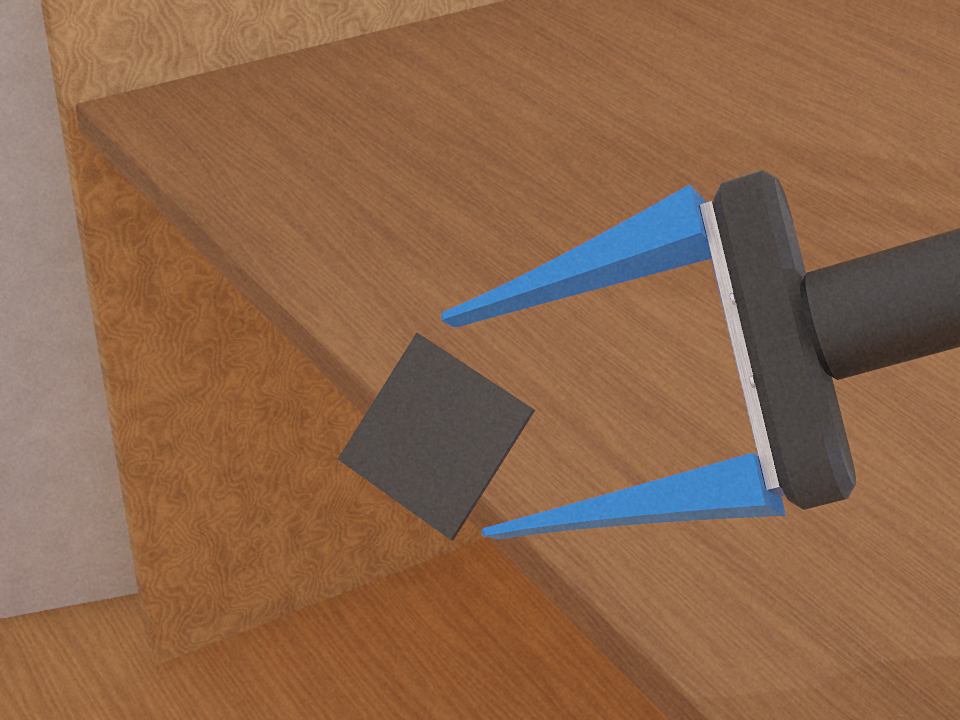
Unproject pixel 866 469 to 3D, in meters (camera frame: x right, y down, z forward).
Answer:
(0.234, 0.066, 1.092)

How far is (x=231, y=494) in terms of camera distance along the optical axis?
6.198ft

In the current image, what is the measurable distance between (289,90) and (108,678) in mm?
696

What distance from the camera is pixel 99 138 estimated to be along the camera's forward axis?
5.140 ft

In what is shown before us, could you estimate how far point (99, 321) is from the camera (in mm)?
1714

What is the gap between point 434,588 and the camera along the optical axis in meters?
2.037

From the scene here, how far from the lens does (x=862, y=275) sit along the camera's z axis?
678mm

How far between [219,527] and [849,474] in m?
1.296

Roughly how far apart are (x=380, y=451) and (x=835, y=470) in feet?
0.637

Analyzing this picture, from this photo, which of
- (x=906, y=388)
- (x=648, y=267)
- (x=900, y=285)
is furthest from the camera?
(x=906, y=388)

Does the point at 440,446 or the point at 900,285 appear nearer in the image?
the point at 900,285

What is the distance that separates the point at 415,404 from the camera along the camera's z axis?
0.757 meters

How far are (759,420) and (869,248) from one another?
672mm

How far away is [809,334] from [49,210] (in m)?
1.231

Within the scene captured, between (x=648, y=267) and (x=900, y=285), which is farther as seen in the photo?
(x=648, y=267)

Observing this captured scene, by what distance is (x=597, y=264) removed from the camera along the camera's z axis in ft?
2.377

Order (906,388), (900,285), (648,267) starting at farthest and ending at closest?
(906,388), (648,267), (900,285)

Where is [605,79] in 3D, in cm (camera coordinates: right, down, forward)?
(11.2, -25.1, 161.3)

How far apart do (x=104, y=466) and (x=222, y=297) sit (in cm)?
28.9

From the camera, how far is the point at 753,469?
0.681m

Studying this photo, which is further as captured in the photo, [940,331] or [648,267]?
[648,267]

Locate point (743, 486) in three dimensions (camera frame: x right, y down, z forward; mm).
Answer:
(100, 48, 681)

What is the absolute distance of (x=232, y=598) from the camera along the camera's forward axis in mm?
1953
